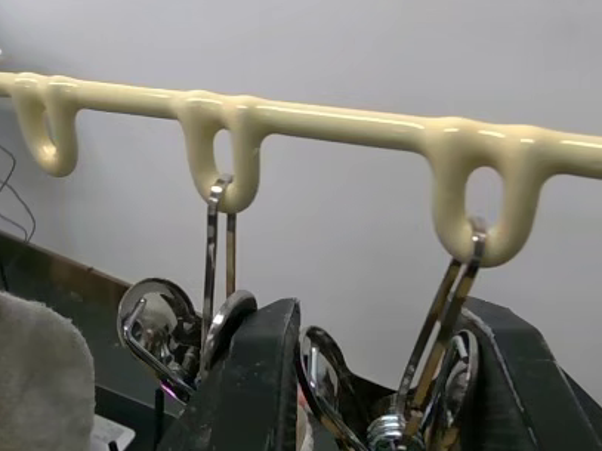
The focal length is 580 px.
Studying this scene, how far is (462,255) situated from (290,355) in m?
0.03

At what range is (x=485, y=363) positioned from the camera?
0.08 meters

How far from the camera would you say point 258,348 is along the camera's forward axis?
0.08 metres

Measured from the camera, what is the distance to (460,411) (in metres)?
0.08

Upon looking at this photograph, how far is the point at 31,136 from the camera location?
0.11m

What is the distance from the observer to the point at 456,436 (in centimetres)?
8.3

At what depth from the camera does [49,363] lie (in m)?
0.18

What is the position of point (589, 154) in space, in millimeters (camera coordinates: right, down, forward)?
(35, -9, 70)

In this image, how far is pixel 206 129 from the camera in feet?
0.31

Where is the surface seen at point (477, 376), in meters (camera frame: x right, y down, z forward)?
(0.025, 0.021, 0.080)

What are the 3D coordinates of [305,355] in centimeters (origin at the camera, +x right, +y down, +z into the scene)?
(0.1, 2.0, 8.9)

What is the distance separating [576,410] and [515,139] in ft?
0.11

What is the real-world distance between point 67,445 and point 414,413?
0.15 metres

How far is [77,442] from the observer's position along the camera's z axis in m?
0.20

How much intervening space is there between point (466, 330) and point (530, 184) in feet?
0.08

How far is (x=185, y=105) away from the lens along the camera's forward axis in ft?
0.30
